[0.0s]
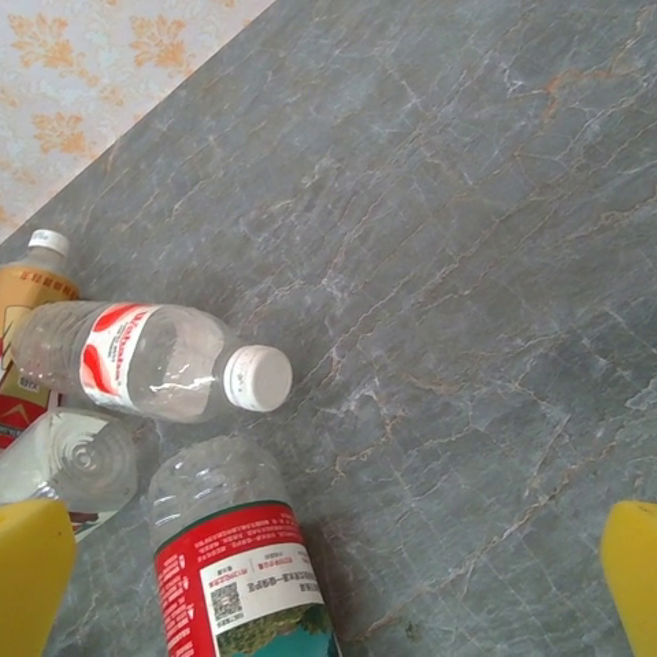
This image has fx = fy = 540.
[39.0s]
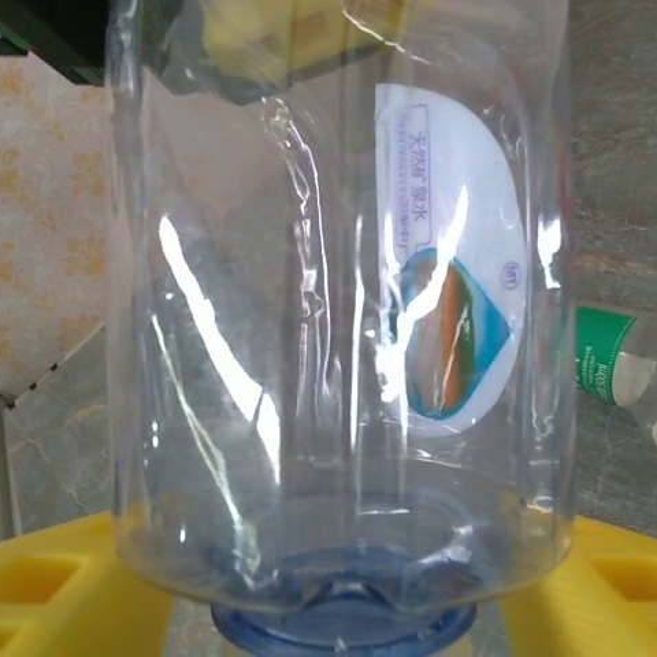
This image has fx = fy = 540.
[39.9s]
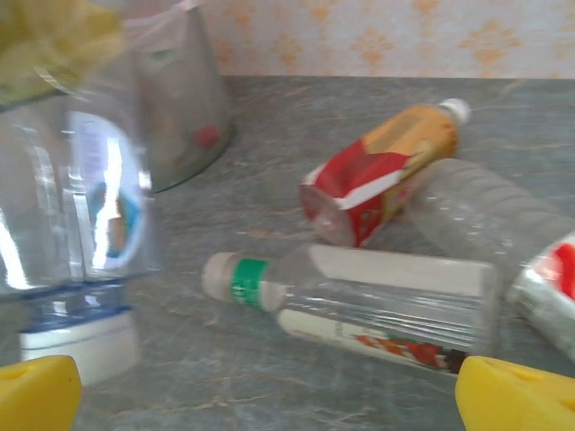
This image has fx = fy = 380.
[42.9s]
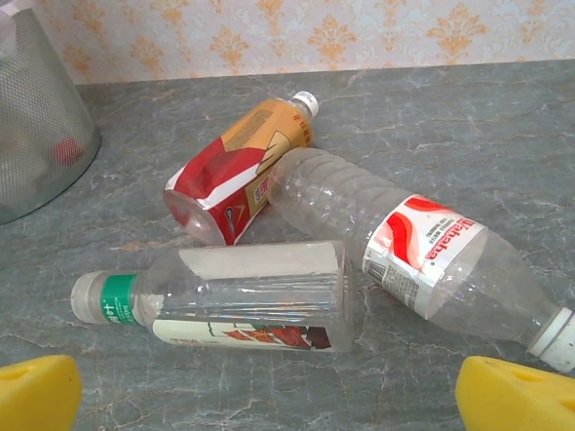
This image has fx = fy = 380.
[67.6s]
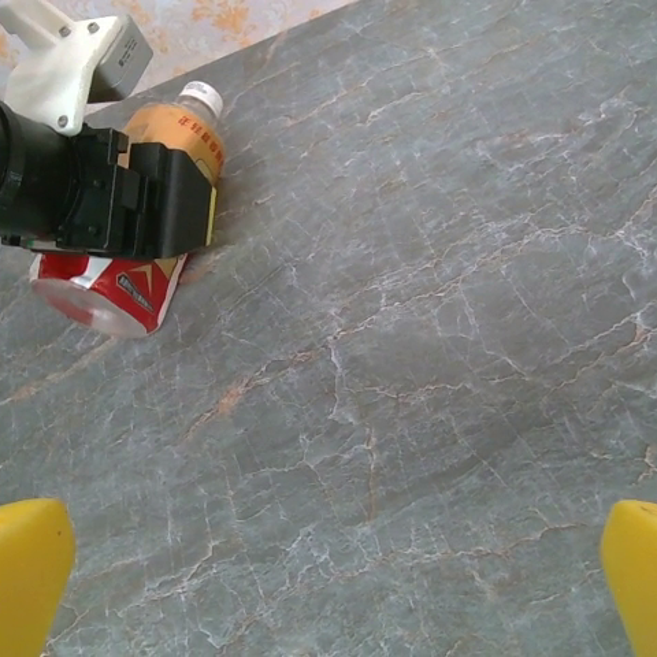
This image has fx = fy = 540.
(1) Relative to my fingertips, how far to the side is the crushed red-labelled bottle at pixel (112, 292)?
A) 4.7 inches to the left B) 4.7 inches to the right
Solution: A) 4.7 inches to the left
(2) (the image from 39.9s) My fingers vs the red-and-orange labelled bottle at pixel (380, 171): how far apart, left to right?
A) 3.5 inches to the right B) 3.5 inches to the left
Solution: A) 3.5 inches to the right
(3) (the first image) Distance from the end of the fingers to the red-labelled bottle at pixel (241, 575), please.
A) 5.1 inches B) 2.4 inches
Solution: A) 5.1 inches
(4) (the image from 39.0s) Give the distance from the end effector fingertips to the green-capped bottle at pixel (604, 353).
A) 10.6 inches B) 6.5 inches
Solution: B) 6.5 inches
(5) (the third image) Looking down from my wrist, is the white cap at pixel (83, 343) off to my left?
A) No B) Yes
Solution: B) Yes
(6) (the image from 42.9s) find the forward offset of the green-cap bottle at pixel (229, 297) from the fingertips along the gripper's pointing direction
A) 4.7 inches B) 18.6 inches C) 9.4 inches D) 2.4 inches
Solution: A) 4.7 inches
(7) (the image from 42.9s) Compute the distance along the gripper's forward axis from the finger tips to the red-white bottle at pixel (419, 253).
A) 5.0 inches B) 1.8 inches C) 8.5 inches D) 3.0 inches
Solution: A) 5.0 inches
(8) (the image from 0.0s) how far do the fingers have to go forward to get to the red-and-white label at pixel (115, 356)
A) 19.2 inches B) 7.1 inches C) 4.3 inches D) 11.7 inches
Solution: B) 7.1 inches
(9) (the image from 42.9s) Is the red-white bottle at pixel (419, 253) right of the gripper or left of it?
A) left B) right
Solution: B) right
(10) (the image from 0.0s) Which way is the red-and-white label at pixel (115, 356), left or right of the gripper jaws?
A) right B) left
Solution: B) left
